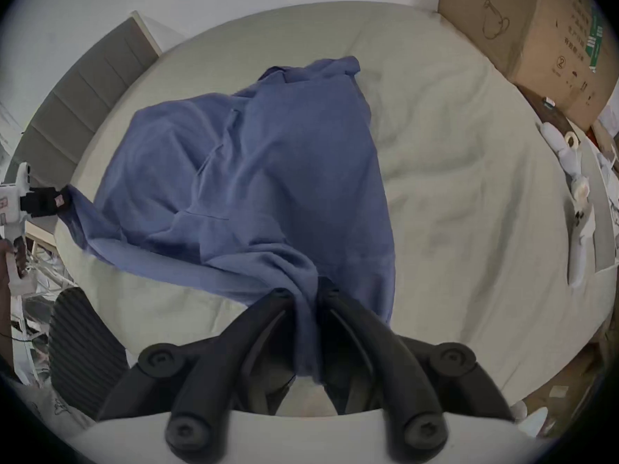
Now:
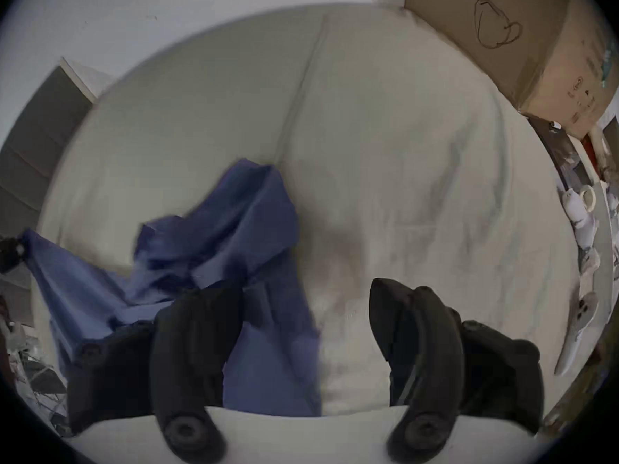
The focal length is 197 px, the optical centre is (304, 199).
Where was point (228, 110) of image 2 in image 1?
[311, 49]
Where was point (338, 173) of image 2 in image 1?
[372, 70]
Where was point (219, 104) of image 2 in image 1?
[304, 46]
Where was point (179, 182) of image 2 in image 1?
hidden
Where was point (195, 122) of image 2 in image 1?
[288, 52]
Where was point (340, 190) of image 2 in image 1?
[373, 75]
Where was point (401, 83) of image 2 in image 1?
[411, 48]
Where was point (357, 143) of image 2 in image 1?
[382, 64]
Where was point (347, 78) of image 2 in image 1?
[380, 43]
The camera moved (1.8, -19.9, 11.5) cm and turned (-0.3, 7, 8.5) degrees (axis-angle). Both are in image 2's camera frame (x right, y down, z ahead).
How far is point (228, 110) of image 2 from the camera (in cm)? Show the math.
Same point in image 1: (311, 49)
Lens distortion: too large to triangulate
Depth ≈ 20.6 cm
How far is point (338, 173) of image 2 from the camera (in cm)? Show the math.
Same point in image 1: (372, 70)
Lens distortion: too large to triangulate
Depth ≈ 15.5 cm
